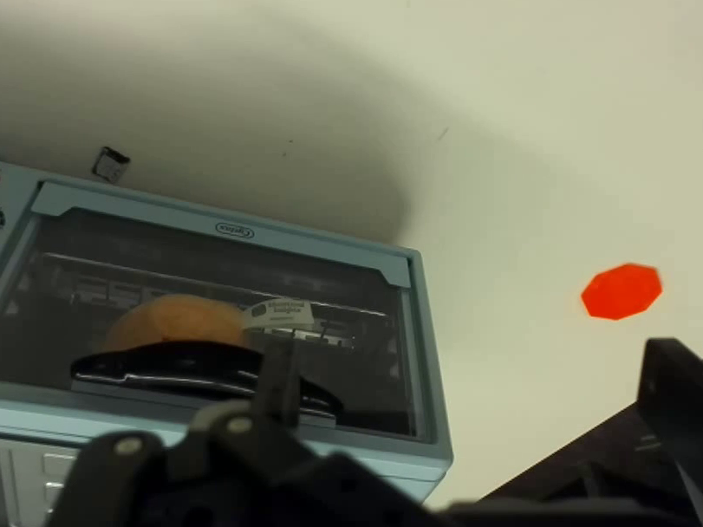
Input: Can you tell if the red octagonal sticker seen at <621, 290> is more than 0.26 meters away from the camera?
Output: yes
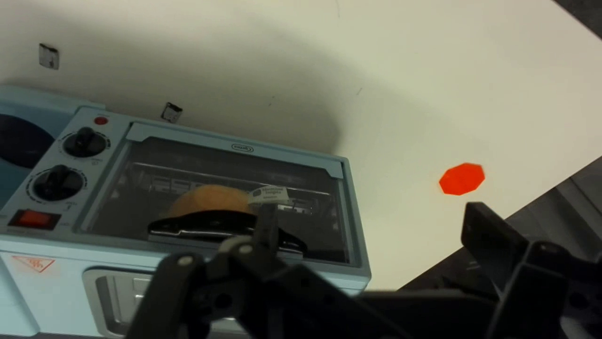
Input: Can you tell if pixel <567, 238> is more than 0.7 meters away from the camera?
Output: yes
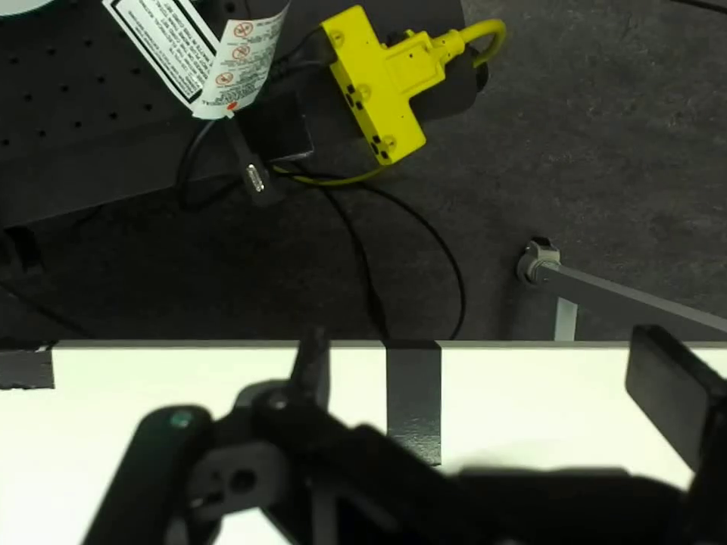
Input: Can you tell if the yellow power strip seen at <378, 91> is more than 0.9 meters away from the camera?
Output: no
